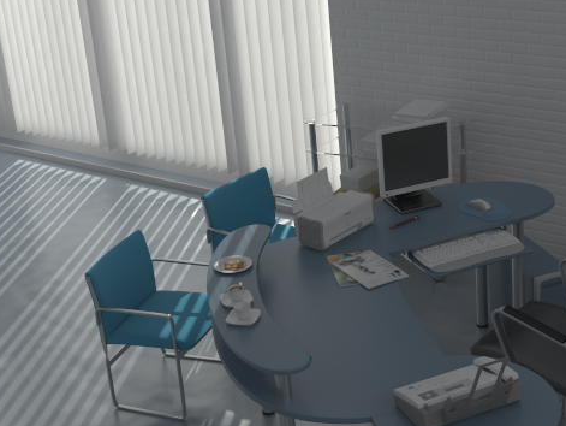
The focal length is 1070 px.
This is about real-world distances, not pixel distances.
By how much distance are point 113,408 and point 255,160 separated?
8.52 ft

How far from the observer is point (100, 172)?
26.8ft

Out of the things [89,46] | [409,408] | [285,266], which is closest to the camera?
[409,408]

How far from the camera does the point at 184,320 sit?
5032 millimetres

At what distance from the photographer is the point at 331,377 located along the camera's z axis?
380cm

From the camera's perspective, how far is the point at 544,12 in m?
5.50

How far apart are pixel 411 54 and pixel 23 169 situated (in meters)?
3.67

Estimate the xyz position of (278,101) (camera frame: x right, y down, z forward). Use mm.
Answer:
(-32, -725, 6907)

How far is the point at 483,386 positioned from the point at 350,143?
9.64 ft

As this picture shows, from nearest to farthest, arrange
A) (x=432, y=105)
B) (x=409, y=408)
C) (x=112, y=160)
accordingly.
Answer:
(x=409, y=408) → (x=432, y=105) → (x=112, y=160)

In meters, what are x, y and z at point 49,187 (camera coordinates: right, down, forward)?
(-1.75, -0.20, 7.99)

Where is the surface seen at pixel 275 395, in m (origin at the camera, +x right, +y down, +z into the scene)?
(-0.03, 0.63, 3.73)

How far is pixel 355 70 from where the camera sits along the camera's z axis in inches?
252

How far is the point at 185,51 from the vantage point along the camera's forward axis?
23.9 feet

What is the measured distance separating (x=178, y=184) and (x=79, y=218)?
77 centimetres

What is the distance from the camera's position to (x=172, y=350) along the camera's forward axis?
5593 mm

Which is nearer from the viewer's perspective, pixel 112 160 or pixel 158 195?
pixel 158 195

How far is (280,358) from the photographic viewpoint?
3.68 metres

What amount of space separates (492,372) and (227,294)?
1.06 metres

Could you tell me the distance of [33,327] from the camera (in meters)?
5.96

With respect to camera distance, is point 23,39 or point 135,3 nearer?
point 135,3

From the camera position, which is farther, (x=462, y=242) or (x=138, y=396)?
(x=138, y=396)

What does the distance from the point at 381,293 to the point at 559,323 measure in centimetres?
85
